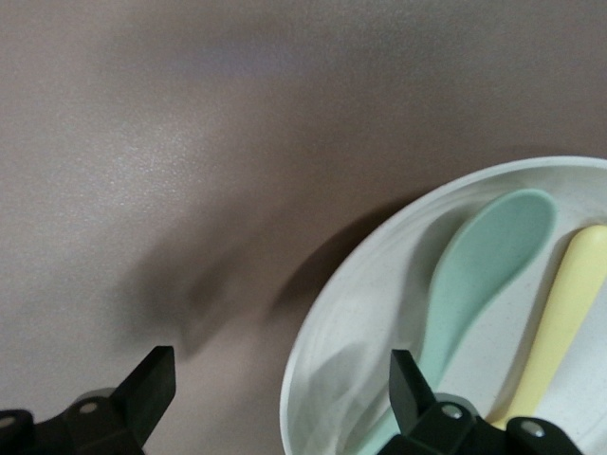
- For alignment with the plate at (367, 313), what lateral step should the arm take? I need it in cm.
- 3.7 cm to the right, approximately.
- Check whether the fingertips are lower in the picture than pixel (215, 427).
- No.
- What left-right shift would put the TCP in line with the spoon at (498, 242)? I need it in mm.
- 84 mm to the right or so.
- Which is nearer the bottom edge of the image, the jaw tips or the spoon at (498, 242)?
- The jaw tips are nearer the bottom of the image than the spoon at (498, 242).
